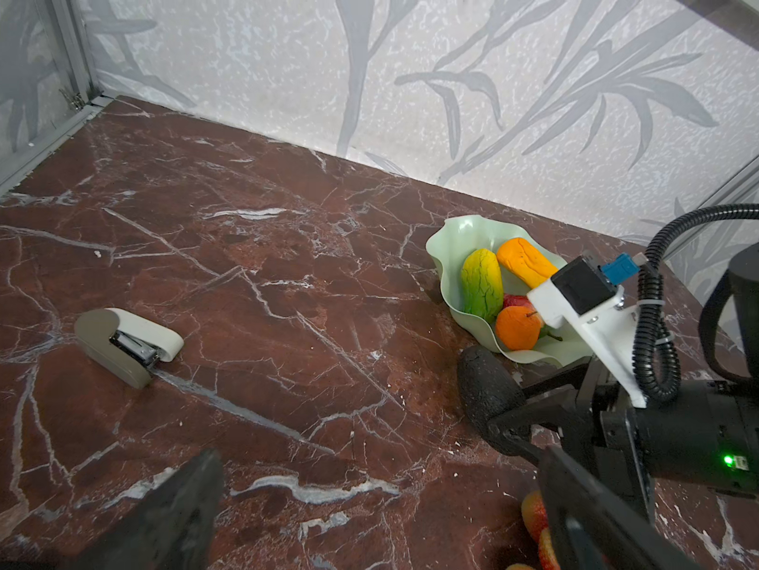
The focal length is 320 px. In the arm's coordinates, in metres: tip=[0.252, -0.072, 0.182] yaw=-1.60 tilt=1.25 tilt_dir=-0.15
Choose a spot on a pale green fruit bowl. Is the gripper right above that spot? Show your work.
Pale green fruit bowl: pixel (468, 232)
Spot straight below the gripper: (290, 551)
Error right in the picture ~ 0.180 m
Error up in the picture ~ 0.329 m
Picture right, in the arm's axes = (cos(yaw), sin(yaw)) = (cos(-1.60), sin(-1.60)) = (-0.029, -1.000)
Picture up, in the arm's axes = (-sin(yaw), cos(yaw)) = (1.000, -0.029)
Move = error right * picture right + error up * picture up = 0.180 * (-0.029, -1.000) + 0.329 * (1.000, -0.029) = (0.324, -0.190) m
Goal = tip + move = (0.252, -0.072) + (0.324, -0.190) = (0.576, -0.262) m
Distance to move = sqrt(0.324**2 + (-0.190)**2) = 0.376 m
Lined up (within 0.02 m)? 0.376 >= 0.02, so no
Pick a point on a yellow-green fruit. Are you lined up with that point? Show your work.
Yellow-green fruit: pixel (481, 274)
Spot straight below the gripper: (290, 551)
Error right in the picture ~ 0.183 m
Error up in the picture ~ 0.254 m
Picture right, in the arm's axes = (cos(yaw), sin(yaw)) = (cos(-1.60), sin(-1.60)) = (-0.029, -1.000)
Picture up, in the arm's axes = (-sin(yaw), cos(yaw)) = (1.000, -0.029)
Move = error right * picture right + error up * picture up = 0.183 * (-0.029, -1.000) + 0.254 * (1.000, -0.029) = (0.249, -0.190) m
Goal = tip + move = (0.252, -0.072) + (0.249, -0.190) = (0.501, -0.262) m
Distance to move = sqrt(0.249**2 + (-0.190)**2) = 0.313 m
Lined up (within 0.02 m)? 0.313 >= 0.02, so no
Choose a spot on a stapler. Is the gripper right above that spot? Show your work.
Stapler: pixel (120, 339)
Spot straight below the gripper: (290, 551)
Error right in the picture ~ -0.150 m
Error up in the picture ~ 0.114 m
Picture right, in the arm's axes = (cos(yaw), sin(yaw)) = (cos(-1.60), sin(-1.60)) = (-0.029, -1.000)
Picture up, in the arm's axes = (-sin(yaw), cos(yaw)) = (1.000, -0.029)
Move = error right * picture right + error up * picture up = -0.150 * (-0.029, -1.000) + 0.114 * (1.000, -0.029) = (0.118, 0.147) m
Goal = tip + move = (0.252, -0.072) + (0.118, 0.147) = (0.370, 0.075) m
Distance to move = sqrt(0.118**2 + 0.147**2) = 0.189 m
Lined up (within 0.02 m)? 0.189 >= 0.02, so no
